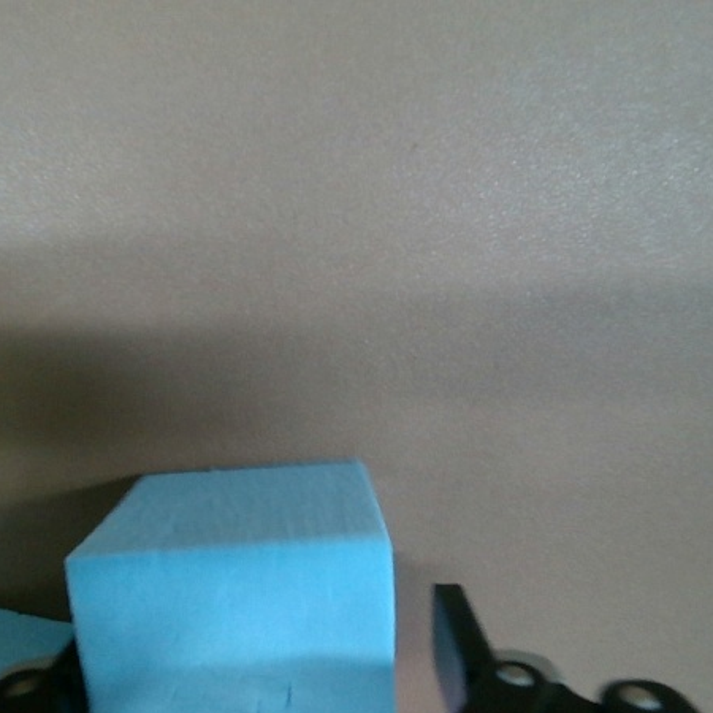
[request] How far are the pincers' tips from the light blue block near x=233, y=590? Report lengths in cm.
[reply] 5.8
